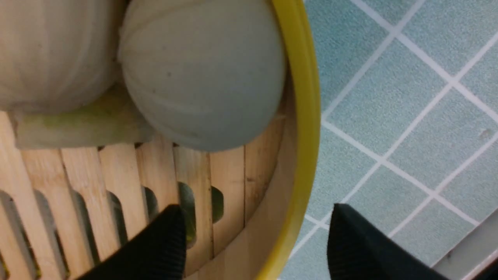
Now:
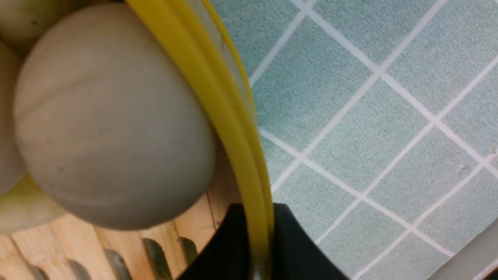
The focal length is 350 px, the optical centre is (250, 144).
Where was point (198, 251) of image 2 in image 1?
[225, 204]
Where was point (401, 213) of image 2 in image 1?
[422, 178]
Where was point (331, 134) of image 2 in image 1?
[349, 96]
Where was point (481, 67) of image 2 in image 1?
[497, 26]
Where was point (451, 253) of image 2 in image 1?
[476, 222]
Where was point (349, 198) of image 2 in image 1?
[369, 162]
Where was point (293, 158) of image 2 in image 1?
hidden
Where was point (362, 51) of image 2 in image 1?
[377, 12]
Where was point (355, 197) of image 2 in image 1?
[375, 161]
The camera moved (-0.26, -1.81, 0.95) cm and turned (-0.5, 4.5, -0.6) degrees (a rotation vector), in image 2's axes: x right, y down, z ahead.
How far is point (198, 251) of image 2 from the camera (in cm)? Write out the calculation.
Match in image 1: (225, 204)
Lens distortion: small
Without the rotation = (225, 204) rotated by (0.5, -4.5, 0.6) degrees = (197, 201)
Parallax in y = 201 - 251 = -50 px
Pixels from centre = 201 - 144 = 57 px
Depth = (focal length * move down - pixels from centre * move ahead) / parallax = (350 * (-1.81) - 57 * 0.95) / (-50) = (-633.5 - 54.15) / (-50) = -687.65 / (-50) = 13.8 cm
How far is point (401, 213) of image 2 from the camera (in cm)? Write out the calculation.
Match in image 1: (422, 178)
Lens distortion: small
Without the rotation = (422, 178) rotated by (0.5, -4.5, 0.6) degrees = (389, 175)
Parallax in y = 175 - 213 = -38 px
Pixels from centre = 175 - 144 = 31 px
Depth = (focal length * move down - pixels from centre * move ahead) / parallax = (350 * (-1.81) - 31 * 0.95) / (-38) = (-633.5 - 29.45) / (-38) = -662.95 / (-38) = 17.4 cm
